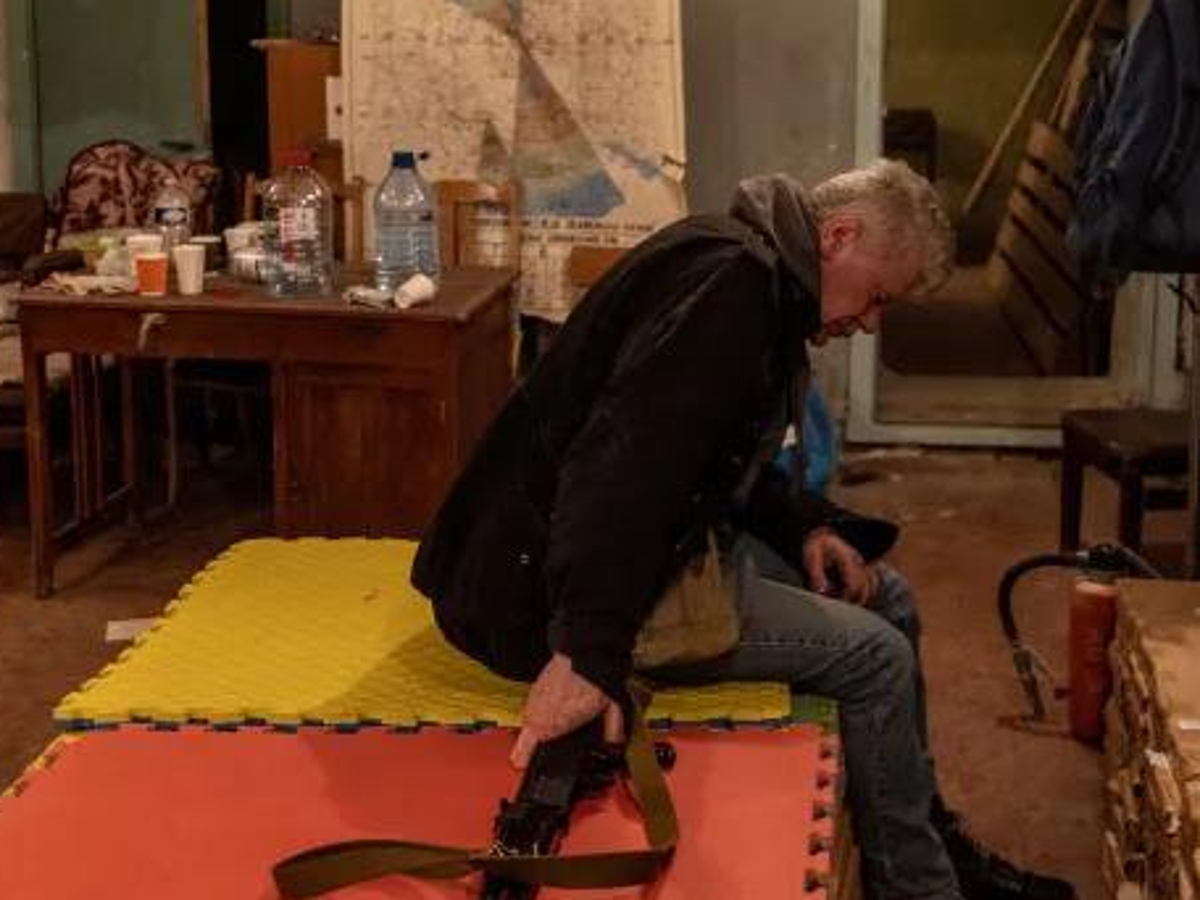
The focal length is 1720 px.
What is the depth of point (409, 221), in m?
4.730
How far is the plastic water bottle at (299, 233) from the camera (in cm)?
432.0
